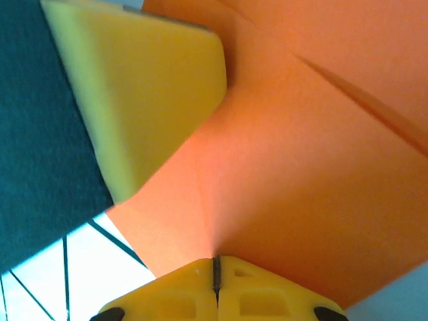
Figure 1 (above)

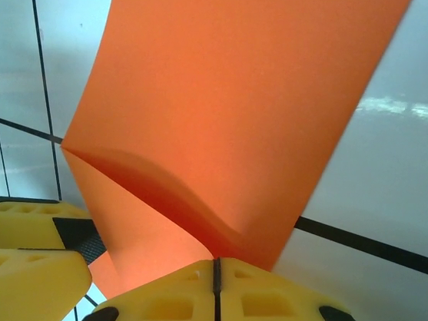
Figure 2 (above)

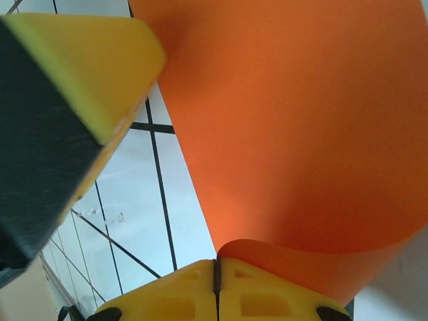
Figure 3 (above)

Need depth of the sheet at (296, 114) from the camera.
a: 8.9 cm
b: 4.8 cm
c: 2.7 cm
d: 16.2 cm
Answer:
a
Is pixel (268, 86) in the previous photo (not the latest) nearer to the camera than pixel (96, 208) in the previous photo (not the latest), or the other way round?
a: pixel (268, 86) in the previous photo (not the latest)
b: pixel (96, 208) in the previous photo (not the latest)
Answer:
a
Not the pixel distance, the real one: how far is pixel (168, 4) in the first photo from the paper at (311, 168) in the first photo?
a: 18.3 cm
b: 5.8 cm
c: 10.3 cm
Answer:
b
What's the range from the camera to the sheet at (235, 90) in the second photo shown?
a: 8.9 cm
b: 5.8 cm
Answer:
a
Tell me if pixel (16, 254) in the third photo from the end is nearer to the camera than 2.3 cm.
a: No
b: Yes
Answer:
a
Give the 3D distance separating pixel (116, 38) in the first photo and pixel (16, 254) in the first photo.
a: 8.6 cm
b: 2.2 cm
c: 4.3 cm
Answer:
c
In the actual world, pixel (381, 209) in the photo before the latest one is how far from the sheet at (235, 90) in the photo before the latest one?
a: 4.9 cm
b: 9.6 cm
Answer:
a
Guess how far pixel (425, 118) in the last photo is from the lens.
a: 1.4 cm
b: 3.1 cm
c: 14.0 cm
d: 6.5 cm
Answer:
d
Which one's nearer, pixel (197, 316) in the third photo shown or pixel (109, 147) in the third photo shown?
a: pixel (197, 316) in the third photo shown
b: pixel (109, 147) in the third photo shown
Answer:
a
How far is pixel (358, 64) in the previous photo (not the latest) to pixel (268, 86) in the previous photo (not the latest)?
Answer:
2.3 cm
